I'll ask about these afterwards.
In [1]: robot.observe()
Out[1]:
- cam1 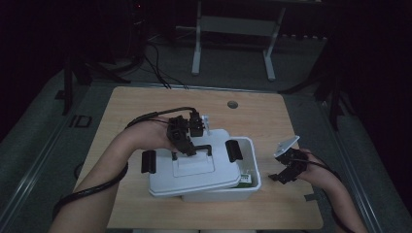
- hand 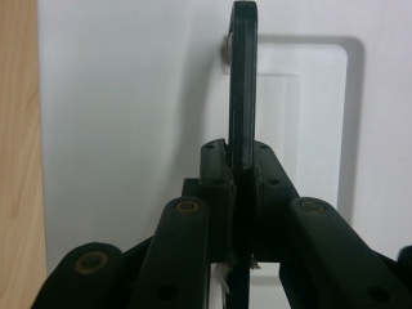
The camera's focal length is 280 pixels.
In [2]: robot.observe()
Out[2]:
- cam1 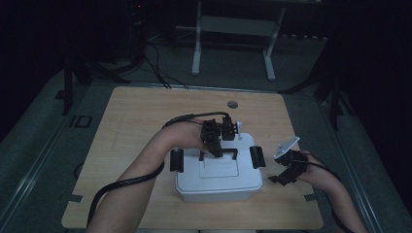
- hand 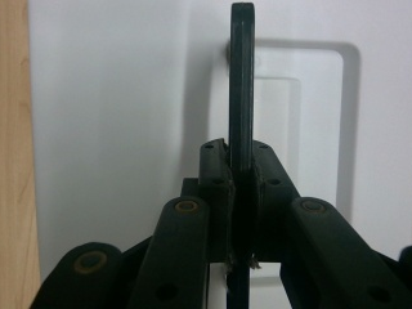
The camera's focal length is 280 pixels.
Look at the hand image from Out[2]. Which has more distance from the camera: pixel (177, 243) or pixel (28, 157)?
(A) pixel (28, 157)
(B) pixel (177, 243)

A

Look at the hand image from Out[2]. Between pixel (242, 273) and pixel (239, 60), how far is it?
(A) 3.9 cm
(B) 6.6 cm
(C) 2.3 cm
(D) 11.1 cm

B

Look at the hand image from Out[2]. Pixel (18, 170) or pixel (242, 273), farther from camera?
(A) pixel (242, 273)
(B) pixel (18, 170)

B

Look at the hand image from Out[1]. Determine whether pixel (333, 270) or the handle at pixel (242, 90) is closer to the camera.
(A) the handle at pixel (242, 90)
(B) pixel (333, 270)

B

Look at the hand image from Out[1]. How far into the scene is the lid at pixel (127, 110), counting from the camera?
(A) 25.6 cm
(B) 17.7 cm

B

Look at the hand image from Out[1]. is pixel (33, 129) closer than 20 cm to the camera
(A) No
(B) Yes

A

